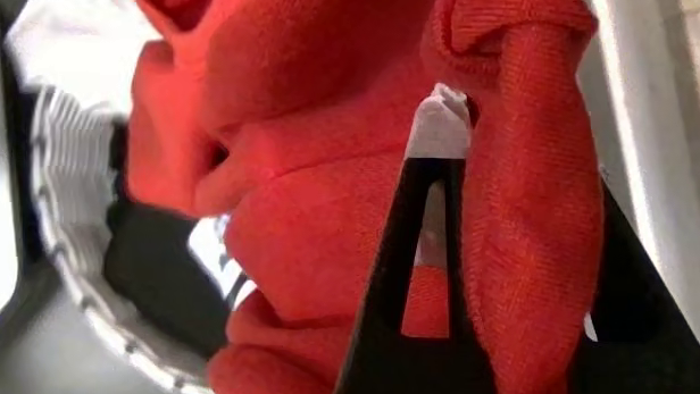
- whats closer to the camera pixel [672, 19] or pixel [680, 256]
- Pixel [672, 19].
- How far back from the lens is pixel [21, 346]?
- 878 millimeters.
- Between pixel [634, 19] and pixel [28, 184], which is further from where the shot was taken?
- Pixel [634, 19].
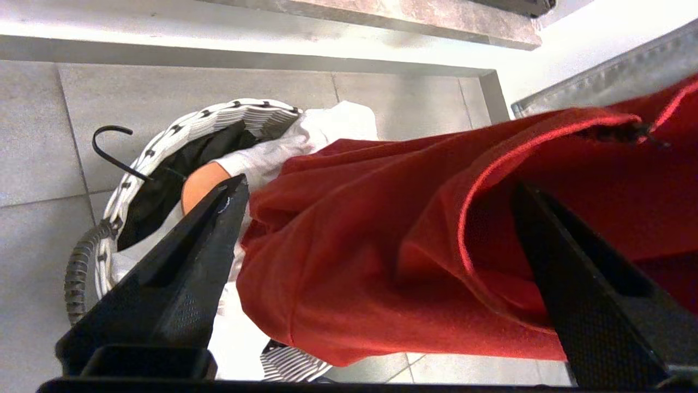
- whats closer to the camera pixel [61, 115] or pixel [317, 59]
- Pixel [61, 115].
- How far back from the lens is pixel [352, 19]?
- 711 millimeters.
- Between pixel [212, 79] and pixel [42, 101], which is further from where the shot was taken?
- Pixel [212, 79].
